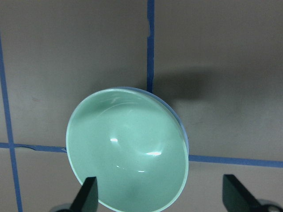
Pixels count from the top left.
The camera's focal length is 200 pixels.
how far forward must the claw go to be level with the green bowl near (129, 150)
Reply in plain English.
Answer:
Measured along the approach axis, the fingertips are short of the green bowl near (129, 150) by 140 millimeters.
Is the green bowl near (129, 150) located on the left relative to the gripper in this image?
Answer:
Yes.
